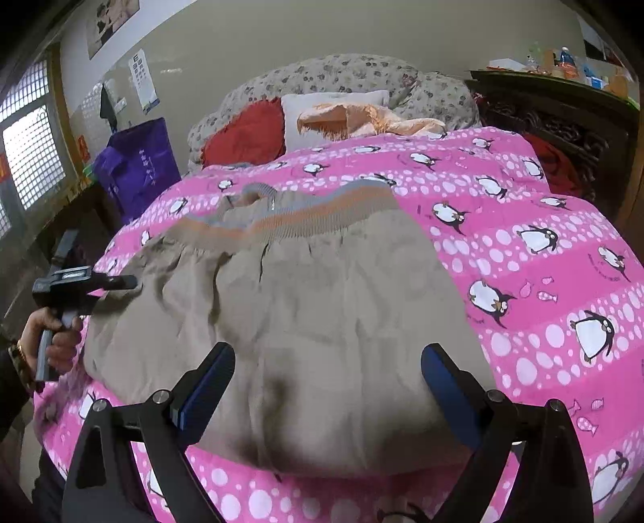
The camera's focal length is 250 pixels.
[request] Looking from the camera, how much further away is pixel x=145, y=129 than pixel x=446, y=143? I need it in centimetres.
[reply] 12.6
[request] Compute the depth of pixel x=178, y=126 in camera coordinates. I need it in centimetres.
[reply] 104.5
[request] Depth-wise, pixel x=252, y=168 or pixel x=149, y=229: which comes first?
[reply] pixel x=149, y=229
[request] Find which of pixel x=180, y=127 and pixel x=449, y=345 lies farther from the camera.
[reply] pixel x=180, y=127
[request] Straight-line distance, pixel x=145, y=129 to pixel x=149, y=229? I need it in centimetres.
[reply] 46.6
